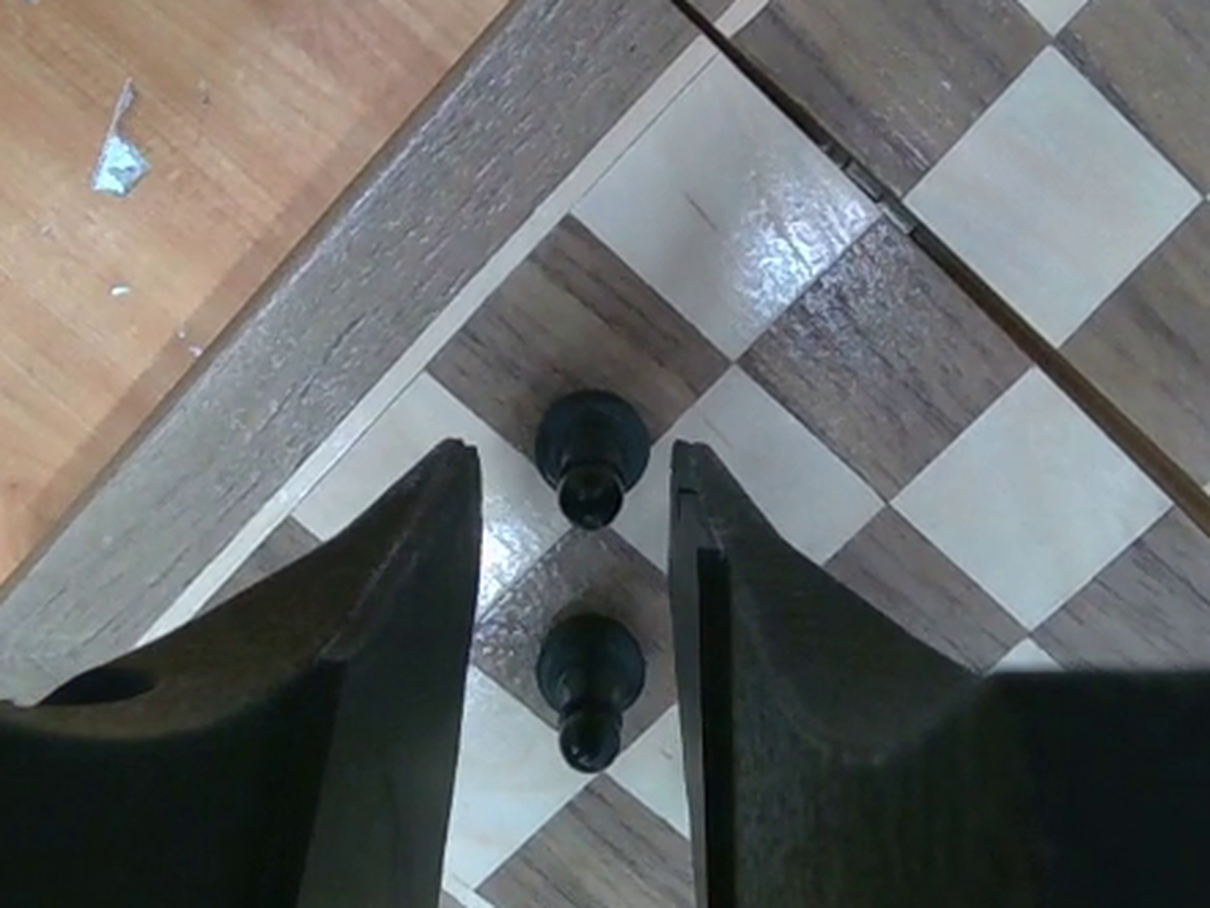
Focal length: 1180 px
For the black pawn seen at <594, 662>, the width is 1.3 cm.
